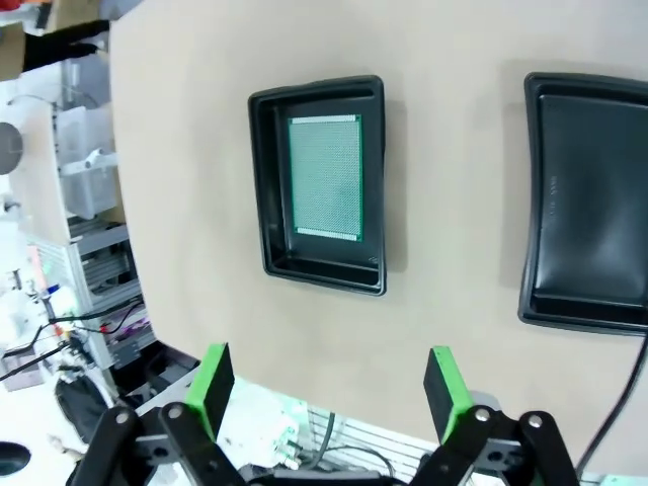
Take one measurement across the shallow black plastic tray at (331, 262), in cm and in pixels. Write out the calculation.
Real size ~ 19.0 cm
Opposite edges: (316, 82), (317, 284)
Size in pixels = sqrt((317 - 316)**2 + (284 - 82)**2) = 202 px
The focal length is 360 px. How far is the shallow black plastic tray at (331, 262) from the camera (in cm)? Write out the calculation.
Distance from the camera = focal length * real size / size in pixels = 360 * 19.0 / 202 = 33.9 cm
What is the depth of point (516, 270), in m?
0.278
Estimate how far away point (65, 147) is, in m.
1.436
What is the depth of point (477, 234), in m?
0.288
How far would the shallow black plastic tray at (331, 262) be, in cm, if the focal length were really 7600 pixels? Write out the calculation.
Distance from the camera = focal length * real size / size in pixels = 7600 * 19.0 / 202 = 714.9 cm
